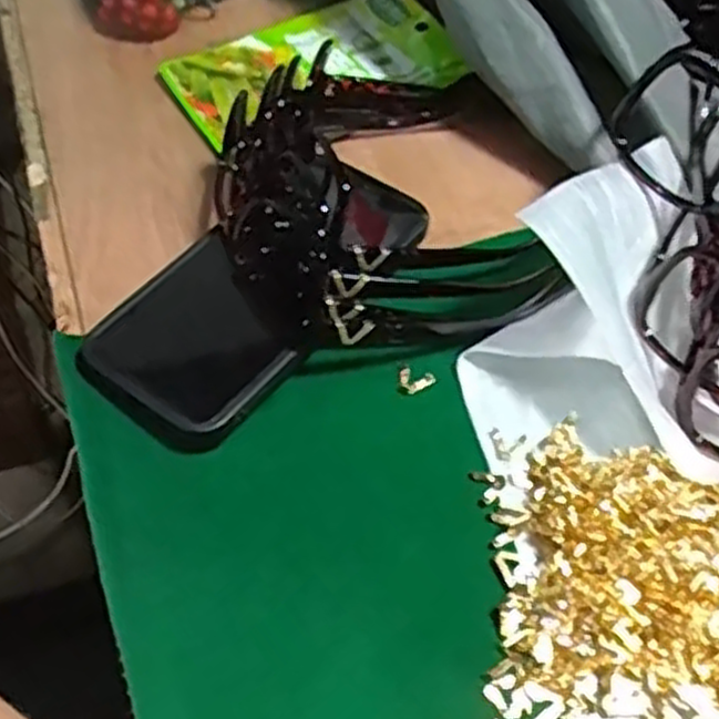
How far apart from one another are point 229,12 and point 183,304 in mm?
247

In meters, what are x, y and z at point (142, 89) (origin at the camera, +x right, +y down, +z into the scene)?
(-0.124, -0.154, 0.507)

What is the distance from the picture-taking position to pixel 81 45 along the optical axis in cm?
53.5

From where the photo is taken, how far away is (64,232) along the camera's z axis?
442mm

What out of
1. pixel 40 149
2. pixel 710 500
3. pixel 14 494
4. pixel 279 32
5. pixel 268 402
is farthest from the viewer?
pixel 14 494

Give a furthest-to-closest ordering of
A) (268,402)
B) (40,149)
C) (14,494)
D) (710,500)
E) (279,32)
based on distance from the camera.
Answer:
(14,494)
(279,32)
(40,149)
(268,402)
(710,500)

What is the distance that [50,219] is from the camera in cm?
44.3

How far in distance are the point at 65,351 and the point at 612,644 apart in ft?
0.83

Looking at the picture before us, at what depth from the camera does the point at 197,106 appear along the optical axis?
1.601 feet

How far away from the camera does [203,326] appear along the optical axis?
15.46 inches

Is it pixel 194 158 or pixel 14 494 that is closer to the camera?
pixel 194 158

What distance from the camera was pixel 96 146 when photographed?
481 millimetres

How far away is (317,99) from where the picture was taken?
46.6cm

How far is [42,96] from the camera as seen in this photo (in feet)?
1.63

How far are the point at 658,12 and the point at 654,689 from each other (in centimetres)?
32.0

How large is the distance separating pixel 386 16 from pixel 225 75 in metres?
0.11

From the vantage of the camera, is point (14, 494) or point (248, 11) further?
point (14, 494)

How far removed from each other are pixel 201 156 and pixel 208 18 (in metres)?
0.12

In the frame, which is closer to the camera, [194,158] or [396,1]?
[194,158]

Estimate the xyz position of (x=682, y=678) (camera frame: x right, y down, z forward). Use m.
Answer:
(0.115, 0.114, 0.313)

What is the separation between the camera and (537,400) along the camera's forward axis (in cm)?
38.5

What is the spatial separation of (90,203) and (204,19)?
6.26 inches

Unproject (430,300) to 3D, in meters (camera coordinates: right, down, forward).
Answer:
(0.031, -0.026, 0.393)
